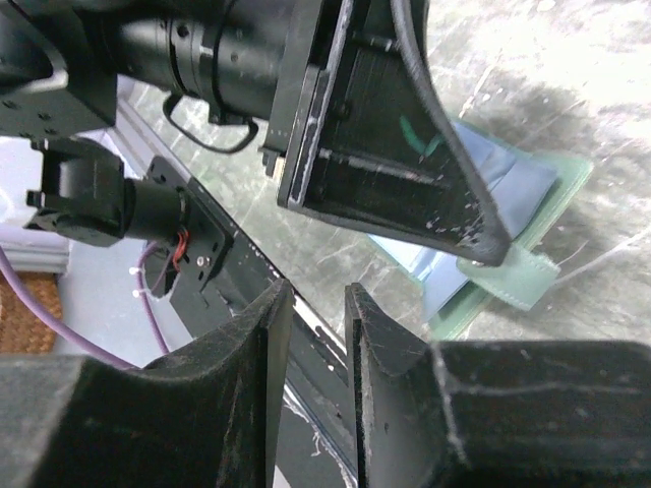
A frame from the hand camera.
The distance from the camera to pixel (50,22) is 6 inches.
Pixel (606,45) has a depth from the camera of 8 inches.
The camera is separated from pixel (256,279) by 14 inches.
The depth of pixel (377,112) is 6 inches.
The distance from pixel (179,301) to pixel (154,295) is 2 inches.
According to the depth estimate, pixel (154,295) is 18 inches from the camera.
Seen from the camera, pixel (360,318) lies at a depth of 4 inches.
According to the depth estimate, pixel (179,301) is 17 inches from the camera.
